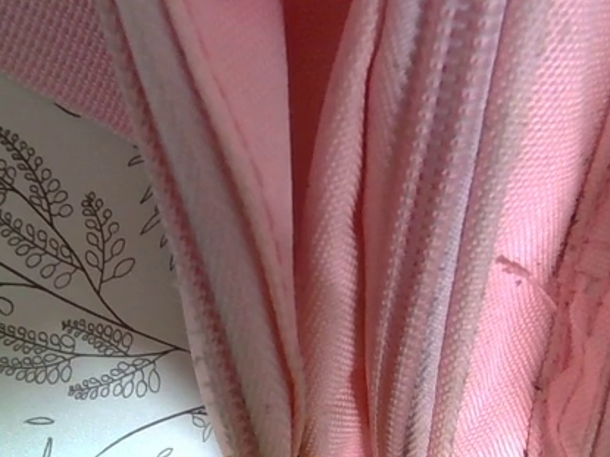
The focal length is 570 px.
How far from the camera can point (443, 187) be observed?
8.6 cm

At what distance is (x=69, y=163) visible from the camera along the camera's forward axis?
0.318ft

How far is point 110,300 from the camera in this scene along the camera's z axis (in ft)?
0.347

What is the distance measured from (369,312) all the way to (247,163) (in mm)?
36

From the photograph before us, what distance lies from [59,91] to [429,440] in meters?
0.091

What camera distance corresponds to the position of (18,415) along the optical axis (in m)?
0.097

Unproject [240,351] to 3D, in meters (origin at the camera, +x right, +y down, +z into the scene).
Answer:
(-0.008, 0.016, 0.072)

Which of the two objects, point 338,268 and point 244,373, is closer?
point 244,373

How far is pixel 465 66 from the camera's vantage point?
3.20 inches

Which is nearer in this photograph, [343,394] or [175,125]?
[175,125]

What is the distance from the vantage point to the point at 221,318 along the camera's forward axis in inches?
2.82

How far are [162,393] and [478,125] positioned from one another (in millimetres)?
80

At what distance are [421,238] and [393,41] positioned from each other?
29 mm

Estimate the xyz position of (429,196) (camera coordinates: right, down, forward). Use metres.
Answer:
(0.018, -0.005, 0.087)

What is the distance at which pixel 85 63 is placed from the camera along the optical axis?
96 millimetres

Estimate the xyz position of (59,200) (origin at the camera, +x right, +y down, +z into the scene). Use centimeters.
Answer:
(-4.3, -0.5, 9.7)

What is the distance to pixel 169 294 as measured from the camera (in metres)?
0.114

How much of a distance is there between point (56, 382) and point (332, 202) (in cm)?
6.1

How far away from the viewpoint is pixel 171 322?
0.115 m

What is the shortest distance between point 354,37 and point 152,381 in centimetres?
7.7
